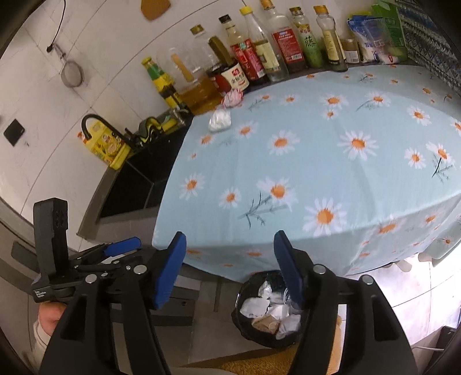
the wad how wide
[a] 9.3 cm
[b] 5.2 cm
b
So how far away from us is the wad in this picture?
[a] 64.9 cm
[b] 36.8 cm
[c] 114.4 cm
b
